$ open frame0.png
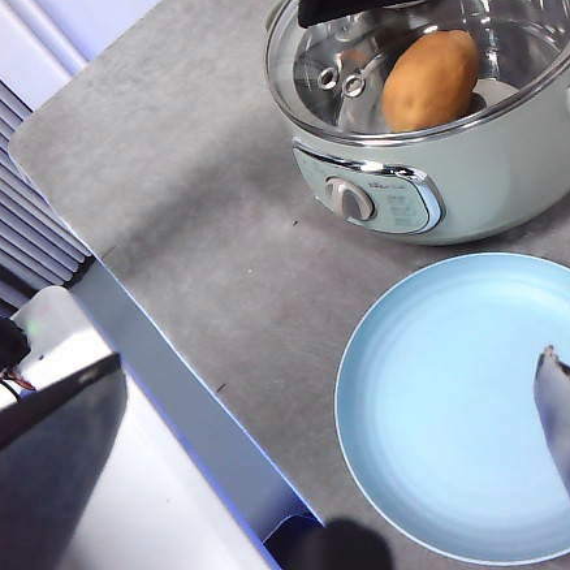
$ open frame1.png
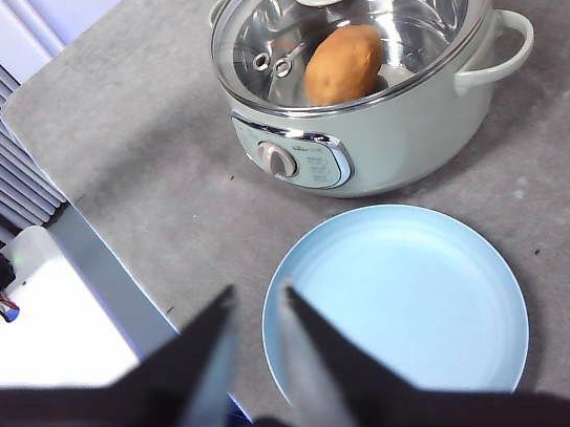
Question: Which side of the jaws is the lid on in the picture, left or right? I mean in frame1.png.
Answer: right

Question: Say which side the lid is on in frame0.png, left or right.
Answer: right

